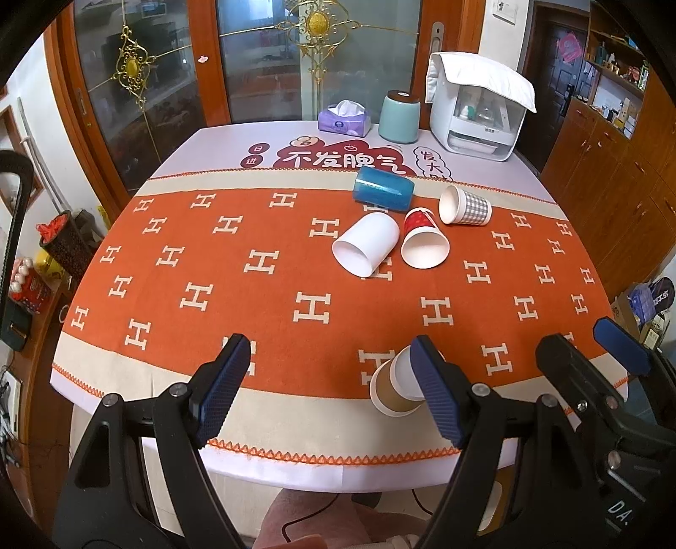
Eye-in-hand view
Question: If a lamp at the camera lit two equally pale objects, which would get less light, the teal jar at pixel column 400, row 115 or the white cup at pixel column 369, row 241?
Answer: the teal jar

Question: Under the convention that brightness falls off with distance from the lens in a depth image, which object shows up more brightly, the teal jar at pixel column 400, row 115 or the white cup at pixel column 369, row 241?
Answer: the white cup

